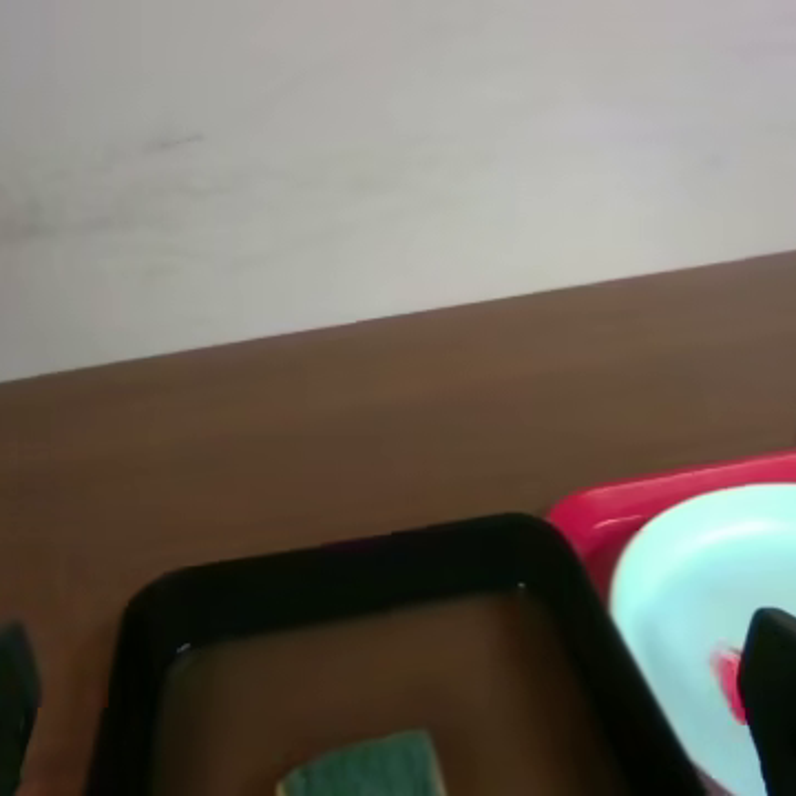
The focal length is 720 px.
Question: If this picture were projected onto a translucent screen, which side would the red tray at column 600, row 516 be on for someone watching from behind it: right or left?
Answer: left

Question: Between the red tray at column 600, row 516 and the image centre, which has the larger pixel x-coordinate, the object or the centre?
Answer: the object

